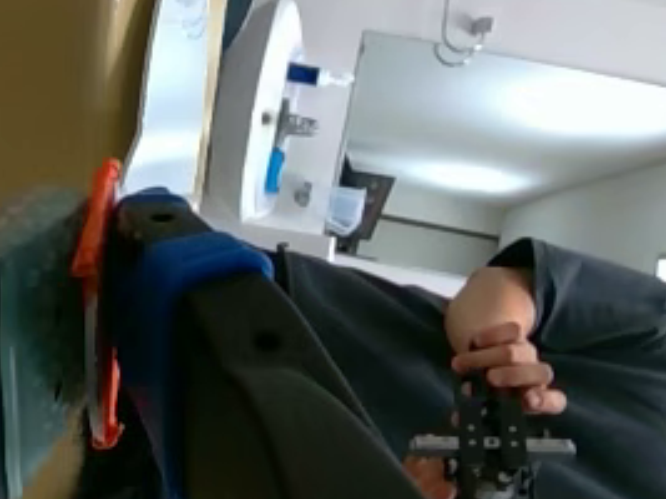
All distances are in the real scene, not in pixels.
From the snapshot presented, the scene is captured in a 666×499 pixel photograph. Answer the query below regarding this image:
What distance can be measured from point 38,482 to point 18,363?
0.075 meters

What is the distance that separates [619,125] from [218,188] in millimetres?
1214

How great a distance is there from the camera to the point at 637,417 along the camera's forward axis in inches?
42.69

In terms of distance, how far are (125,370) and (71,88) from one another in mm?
44

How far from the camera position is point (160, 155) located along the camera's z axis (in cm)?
15.7

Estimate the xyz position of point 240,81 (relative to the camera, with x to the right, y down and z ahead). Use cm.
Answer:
(-23.3, -41.8, 241.1)

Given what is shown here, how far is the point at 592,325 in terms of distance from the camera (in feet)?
3.594

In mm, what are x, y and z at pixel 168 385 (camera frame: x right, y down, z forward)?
(-17, 14, 102)

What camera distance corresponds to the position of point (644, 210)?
9.614ft

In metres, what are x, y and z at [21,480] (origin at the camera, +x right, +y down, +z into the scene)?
(-0.036, 0.027, 0.110)

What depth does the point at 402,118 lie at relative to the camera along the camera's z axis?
3.014 metres

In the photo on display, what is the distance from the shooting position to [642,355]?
1111mm

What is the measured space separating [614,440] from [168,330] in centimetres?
103.2

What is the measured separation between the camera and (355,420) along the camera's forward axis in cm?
8.0

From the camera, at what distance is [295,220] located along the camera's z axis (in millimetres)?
2734

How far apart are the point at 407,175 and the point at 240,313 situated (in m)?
3.061

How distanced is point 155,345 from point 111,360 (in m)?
0.026

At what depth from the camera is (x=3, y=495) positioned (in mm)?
106
